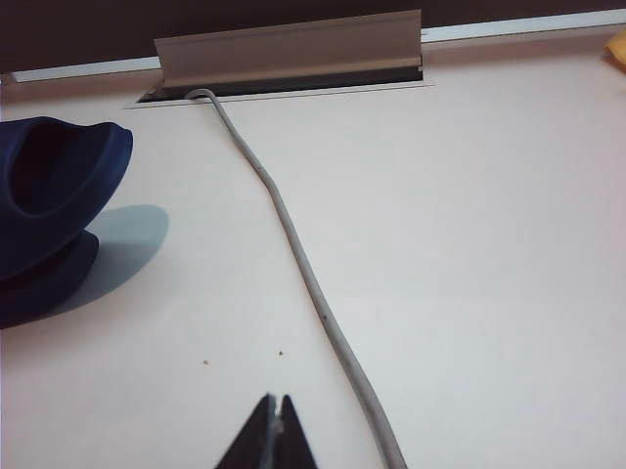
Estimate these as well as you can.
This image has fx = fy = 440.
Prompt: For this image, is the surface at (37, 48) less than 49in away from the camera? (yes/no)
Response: yes

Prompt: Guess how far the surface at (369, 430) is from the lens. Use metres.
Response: About 0.207m from the camera.

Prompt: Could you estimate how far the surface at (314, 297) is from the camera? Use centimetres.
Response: Somewhere near 27.6cm.

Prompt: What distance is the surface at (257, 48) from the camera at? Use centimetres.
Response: I'd say 62.2cm.

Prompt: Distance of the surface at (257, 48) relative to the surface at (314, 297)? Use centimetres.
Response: 46.4cm or so.

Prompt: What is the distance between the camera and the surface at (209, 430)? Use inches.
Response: 8.5in, roughly.

